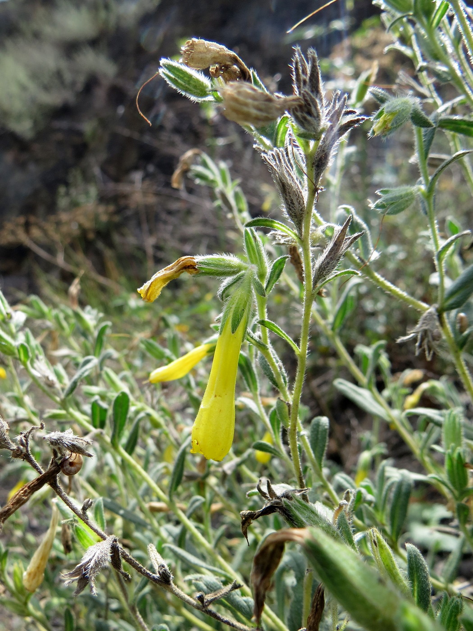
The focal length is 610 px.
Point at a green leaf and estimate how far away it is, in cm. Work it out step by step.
Pixel: (400, 505)
Edge pixels: (393, 540), (405, 473)
Apparent size = √((405 - 393)² + (540 - 473)²) = 68 px
Actual size ≈ 1.5 cm
Depth = focal length × actual size / apparent size = 610 × 1.5 / 68 = 13.5 cm
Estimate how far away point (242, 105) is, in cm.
7.9
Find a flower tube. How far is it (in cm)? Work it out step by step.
Pixel: (219, 397)
Edge pixels: (206, 459), (231, 317)
Apparent size = √((231 - 206)² + (459 - 317)²) = 144 px
Actual size ≈ 2.4 cm
Depth = focal length × actual size / apparent size = 610 × 2.4 / 144 = 10.2 cm
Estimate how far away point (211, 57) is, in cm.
9.7
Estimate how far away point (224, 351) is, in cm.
10.3
